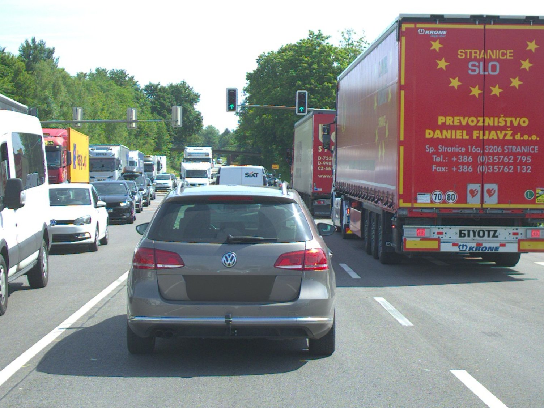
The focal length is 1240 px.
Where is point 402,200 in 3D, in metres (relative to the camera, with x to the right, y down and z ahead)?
(2.03, -0.05, 19.38)

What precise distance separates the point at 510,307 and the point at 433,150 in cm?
416

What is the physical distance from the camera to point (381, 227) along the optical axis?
946 inches

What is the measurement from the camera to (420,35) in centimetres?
1808

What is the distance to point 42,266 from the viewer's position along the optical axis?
54.5 feet

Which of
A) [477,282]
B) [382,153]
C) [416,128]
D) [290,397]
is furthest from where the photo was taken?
[382,153]

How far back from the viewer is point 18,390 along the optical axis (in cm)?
890

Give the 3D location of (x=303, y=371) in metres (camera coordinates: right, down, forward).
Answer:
(0.25, 1.32, 9.82)

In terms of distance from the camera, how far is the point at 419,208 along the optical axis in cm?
1844

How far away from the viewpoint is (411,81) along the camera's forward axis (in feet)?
59.3

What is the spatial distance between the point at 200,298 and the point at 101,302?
6014 mm

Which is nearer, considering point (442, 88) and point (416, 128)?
point (442, 88)

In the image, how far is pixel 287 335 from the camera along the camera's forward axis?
9315mm

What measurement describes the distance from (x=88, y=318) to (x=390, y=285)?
19.5 feet

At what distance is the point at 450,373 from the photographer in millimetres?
9830

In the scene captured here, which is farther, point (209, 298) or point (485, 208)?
point (485, 208)

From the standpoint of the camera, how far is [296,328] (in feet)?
30.7

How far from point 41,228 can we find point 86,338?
485 cm

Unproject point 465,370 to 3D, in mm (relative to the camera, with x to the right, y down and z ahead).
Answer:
(1557, 1331, 9997)

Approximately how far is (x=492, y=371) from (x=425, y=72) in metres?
9.04

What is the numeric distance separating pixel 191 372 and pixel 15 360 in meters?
1.57

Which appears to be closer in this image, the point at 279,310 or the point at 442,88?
the point at 279,310

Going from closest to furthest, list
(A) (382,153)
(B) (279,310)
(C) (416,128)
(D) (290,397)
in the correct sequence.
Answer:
(D) (290,397), (B) (279,310), (C) (416,128), (A) (382,153)
